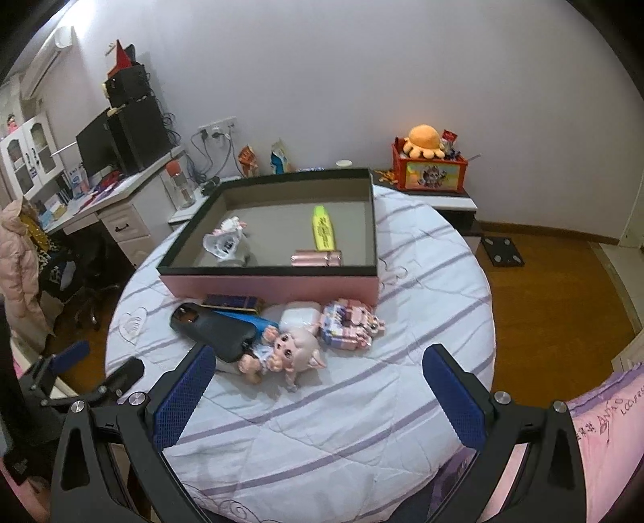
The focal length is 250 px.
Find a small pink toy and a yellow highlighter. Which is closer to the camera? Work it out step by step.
Small pink toy: at (349, 326), depth ≈ 22.9 cm
Yellow highlighter: at (323, 229), depth ≈ 34.1 cm
Comparison: 22.9 < 34.1
Answer: small pink toy
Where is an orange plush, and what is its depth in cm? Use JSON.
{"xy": [423, 140], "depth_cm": 86.5}
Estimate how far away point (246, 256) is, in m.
0.33
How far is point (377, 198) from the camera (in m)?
0.41
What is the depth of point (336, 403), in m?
0.20
